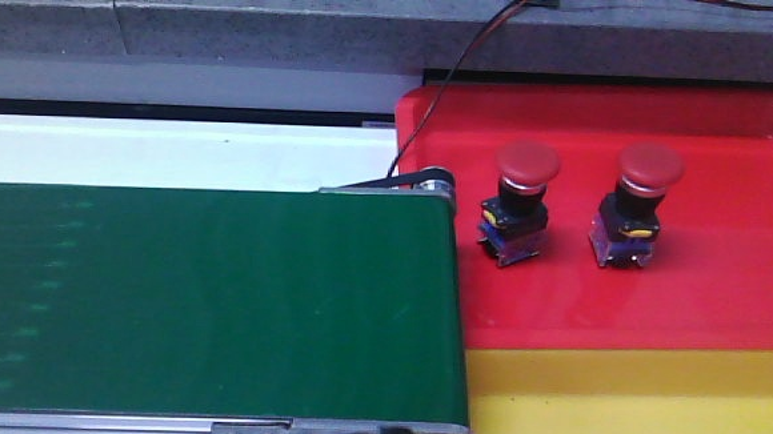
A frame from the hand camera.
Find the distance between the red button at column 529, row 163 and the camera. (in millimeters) It's about 381 millimeters away.
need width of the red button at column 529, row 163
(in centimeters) Roughly 4 centimeters.
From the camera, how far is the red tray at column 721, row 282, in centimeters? 42 centimeters from the camera.
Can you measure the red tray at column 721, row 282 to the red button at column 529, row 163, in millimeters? That's roughly 155 millimeters.
